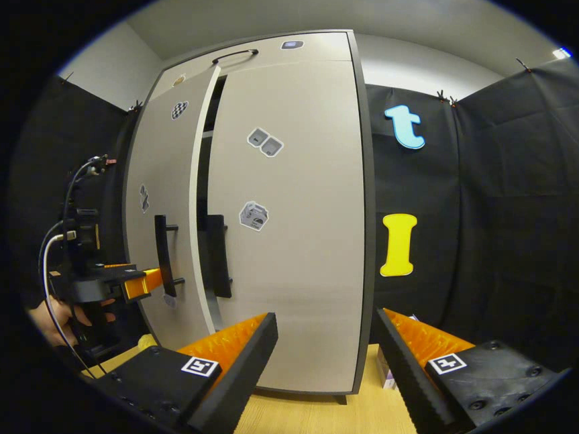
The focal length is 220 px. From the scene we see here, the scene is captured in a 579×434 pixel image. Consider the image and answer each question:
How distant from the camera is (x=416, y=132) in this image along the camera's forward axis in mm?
915

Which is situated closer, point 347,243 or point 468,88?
point 347,243

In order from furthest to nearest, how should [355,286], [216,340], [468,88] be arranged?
[468,88] → [355,286] → [216,340]

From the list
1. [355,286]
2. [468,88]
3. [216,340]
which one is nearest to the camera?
[216,340]

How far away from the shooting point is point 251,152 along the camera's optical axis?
0.311 meters

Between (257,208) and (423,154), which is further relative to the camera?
(423,154)

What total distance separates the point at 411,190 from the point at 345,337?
0.897 meters

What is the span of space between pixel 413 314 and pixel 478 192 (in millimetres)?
838

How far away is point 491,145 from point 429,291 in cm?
94.6

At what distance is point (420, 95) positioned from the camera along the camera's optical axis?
2.980ft

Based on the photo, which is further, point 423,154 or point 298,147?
point 423,154

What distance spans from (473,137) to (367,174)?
1.024 metres

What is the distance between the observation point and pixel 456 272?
35.09 inches

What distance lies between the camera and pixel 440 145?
89.9 centimetres

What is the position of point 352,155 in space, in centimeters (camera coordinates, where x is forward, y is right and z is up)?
(29.9, 9.2, 10.6)

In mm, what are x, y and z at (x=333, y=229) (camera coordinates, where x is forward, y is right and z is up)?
(303, 62, -21)

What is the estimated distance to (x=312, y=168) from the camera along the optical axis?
0.995 feet

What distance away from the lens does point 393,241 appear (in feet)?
3.099

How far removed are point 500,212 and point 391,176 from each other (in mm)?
584

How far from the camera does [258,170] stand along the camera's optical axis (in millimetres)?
310

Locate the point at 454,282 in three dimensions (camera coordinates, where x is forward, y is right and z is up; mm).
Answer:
(896, 913, -426)

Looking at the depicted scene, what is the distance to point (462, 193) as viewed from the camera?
0.877m

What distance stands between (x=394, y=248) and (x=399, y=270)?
0.138m
